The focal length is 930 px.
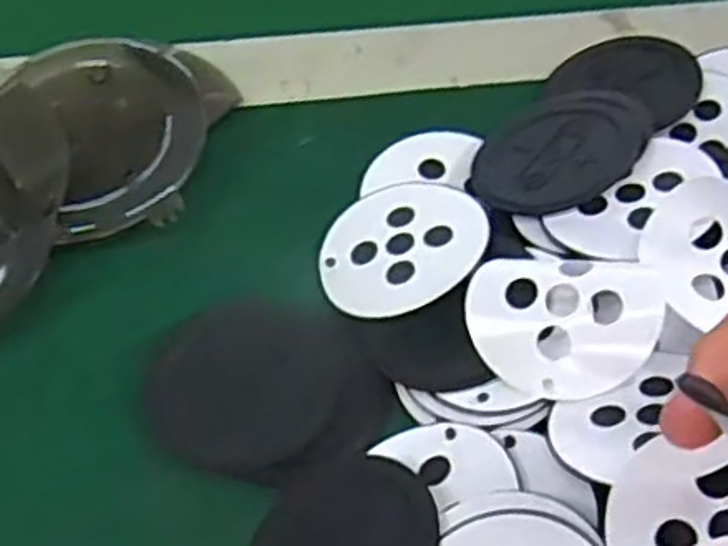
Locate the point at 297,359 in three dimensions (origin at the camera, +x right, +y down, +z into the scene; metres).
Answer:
(-0.022, 0.030, 0.320)

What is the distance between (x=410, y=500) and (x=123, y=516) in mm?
93

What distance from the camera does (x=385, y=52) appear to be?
0.407 meters

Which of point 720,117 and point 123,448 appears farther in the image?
point 720,117

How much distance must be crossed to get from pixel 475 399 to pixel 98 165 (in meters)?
0.166

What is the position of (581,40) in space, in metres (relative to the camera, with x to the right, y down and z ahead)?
(0.094, -0.101, 0.403)

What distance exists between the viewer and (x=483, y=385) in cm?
29.4

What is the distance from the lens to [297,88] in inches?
15.55

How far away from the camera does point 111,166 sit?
0.355 m

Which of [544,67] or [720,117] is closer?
[720,117]

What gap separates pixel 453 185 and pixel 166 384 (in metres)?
0.124

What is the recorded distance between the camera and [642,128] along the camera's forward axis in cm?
33.6

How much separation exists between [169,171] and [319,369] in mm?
97

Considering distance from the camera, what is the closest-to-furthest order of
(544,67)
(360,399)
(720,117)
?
(360,399)
(720,117)
(544,67)

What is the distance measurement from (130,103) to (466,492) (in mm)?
201

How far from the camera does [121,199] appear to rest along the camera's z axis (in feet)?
1.145

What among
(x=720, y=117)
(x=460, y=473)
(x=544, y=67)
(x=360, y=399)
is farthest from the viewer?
(x=544, y=67)

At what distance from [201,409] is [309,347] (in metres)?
0.041

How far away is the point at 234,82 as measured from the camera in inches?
15.48

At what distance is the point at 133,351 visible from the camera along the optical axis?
32.8cm

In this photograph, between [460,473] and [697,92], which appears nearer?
[460,473]

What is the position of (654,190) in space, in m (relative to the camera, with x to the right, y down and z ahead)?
(0.100, -0.029, 0.315)

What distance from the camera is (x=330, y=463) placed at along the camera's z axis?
0.968 ft
